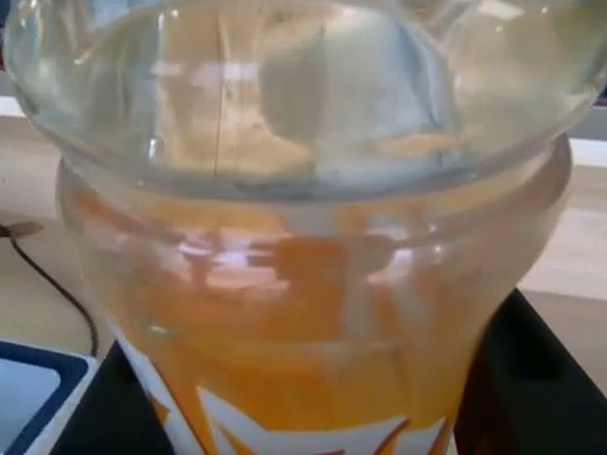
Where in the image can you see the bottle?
(309, 260)

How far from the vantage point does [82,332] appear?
1.501 ft

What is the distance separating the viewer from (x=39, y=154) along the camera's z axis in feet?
2.059

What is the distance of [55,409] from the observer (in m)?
0.284

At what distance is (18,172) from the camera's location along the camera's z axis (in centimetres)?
64.5

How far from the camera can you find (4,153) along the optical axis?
0.642 meters

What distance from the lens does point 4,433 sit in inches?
10.71

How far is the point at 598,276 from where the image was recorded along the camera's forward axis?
0.499 m

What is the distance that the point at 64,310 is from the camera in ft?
1.591
